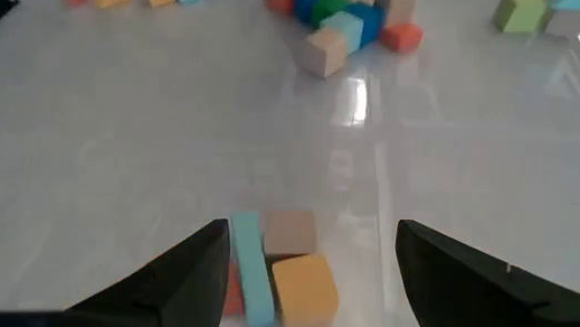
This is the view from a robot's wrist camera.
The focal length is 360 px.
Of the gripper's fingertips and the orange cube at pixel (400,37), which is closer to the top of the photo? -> The orange cube at pixel (400,37)
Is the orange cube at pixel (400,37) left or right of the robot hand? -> Right
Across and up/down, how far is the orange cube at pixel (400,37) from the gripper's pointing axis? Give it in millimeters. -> Right: 111 millimeters / up: 60 millimeters
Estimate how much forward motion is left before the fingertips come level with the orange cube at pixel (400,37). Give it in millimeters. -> 279 millimeters
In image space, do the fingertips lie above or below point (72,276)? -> Above
